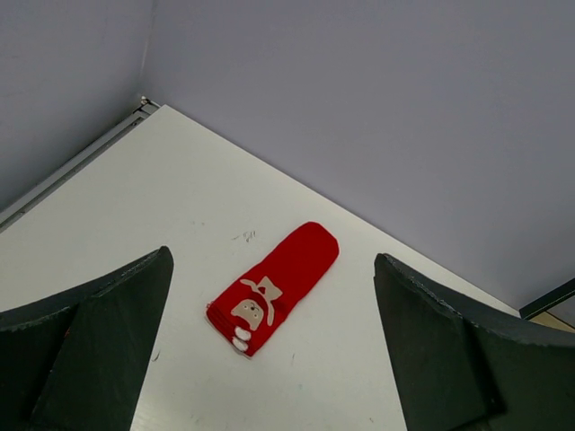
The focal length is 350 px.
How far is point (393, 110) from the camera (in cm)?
52.9
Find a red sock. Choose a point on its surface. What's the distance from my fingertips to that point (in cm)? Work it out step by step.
Where the fingertips would meet: at (272, 259), depth ≈ 14.9 cm
Red sock: at (254, 305), depth ≈ 46.2 cm
Forward = object depth − fingertip depth = 46.2 − 14.9 = 31.3 cm
Right of the fingertips ≈ -3.5 cm
Down from the fingertips ≈ 9.8 cm
Total distance = √(forward² + right² + down²) = √(31.3² + (-3.5)² + 9.8²) = 33.0 cm
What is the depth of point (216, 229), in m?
0.52
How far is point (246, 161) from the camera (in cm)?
63.9
